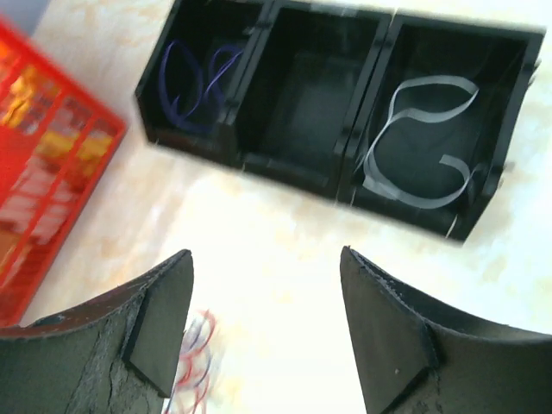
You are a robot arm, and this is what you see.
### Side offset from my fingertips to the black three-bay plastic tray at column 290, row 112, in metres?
0.021m right

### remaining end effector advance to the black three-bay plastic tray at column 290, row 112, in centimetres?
26.1cm

